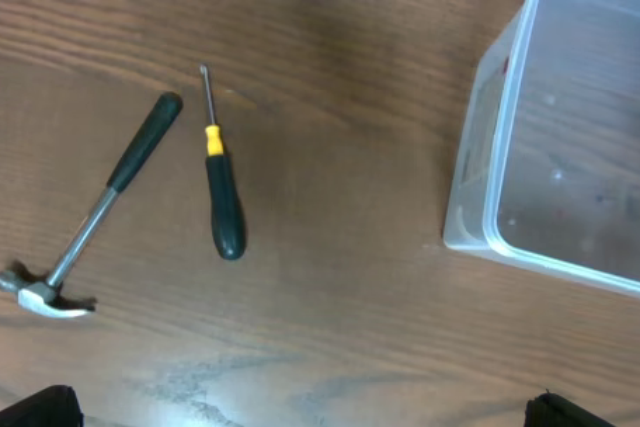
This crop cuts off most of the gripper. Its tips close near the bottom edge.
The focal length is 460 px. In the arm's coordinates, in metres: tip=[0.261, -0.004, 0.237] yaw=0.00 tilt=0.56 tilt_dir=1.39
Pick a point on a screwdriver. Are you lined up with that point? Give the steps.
Screwdriver: at (228, 222)
Where the gripper would land: (266, 328)
Offset right in the picture ~ -0.029 m
Offset up in the picture ~ 0.076 m
Picture right, in the arm's axes = (cos(yaw), sin(yaw)) = (cos(0.00), sin(0.00)) = (1.000, 0.000)
Picture up, in the arm's axes = (-sin(yaw), cos(yaw)) = (0.000, 1.000)
Move = offset right * picture right + offset up * picture up = -0.029 * (1.000, 0.000) + 0.076 * (0.000, 1.000) = (-0.029, 0.076) m
Target = tip + move = (0.261, -0.004) + (-0.029, 0.076) = (0.232, 0.072) m
Distance to move = sqrt((-0.029)**2 + 0.076**2) = 0.081 m
Lined up (within 0.02 m)? 0.081 >= 0.02, so no
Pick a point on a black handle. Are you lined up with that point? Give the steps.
Black handle: at (169, 106)
Where the gripper would land: (266, 328)
Offset right in the picture ~ -0.076 m
Offset up in the picture ~ 0.163 m
Picture right, in the arm's axes = (cos(yaw), sin(yaw)) = (cos(0.00), sin(0.00)) = (1.000, 0.000)
Picture up, in the arm's axes = (-sin(yaw), cos(yaw)) = (0.000, 1.000)
Move = offset right * picture right + offset up * picture up = -0.076 * (1.000, 0.000) + 0.163 * (0.000, 1.000) = (-0.076, 0.163) m
Target = tip + move = (0.261, -0.004) + (-0.076, 0.163) = (0.185, 0.159) m
Distance to move = sqrt((-0.076)**2 + 0.163**2) = 0.180 m
Lined up (within 0.02 m)? 0.180 >= 0.02, so no
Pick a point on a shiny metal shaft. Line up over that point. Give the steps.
Shiny metal shaft: at (91, 224)
Where the gripper would land: (266, 328)
Offset right in the picture ~ -0.128 m
Offset up in the picture ~ 0.074 m
Picture right, in the arm's axes = (cos(yaw), sin(yaw)) = (cos(0.00), sin(0.00)) = (1.000, 0.000)
Picture up, in the arm's axes = (-sin(yaw), cos(yaw)) = (0.000, 1.000)
Move = offset right * picture right + offset up * picture up = -0.128 * (1.000, 0.000) + 0.074 * (0.000, 1.000) = (-0.128, 0.074) m
Target = tip + move = (0.261, -0.004) + (-0.128, 0.074) = (0.133, 0.070) m
Distance to move = sqrt((-0.128)**2 + 0.074**2) = 0.148 m
Already lined up (within 0.02 m)? 0.148 >= 0.02, so no
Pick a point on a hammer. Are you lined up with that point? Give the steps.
Hammer: at (38, 288)
Where the gripper would land: (266, 328)
Offset right in the picture ~ -0.158 m
Offset up in the picture ~ 0.026 m
Picture right, in the arm's axes = (cos(yaw), sin(yaw)) = (cos(0.00), sin(0.00)) = (1.000, 0.000)
Picture up, in the arm's axes = (-sin(yaw), cos(yaw)) = (0.000, 1.000)
Move = offset right * picture right + offset up * picture up = -0.158 * (1.000, 0.000) + 0.026 * (0.000, 1.000) = (-0.158, 0.026) m
Target = tip + move = (0.261, -0.004) + (-0.158, 0.026) = (0.103, 0.022) m
Distance to move = sqrt((-0.158)**2 + 0.026**2) = 0.160 m
Lined up (within 0.02 m)? 0.160 >= 0.02, so no
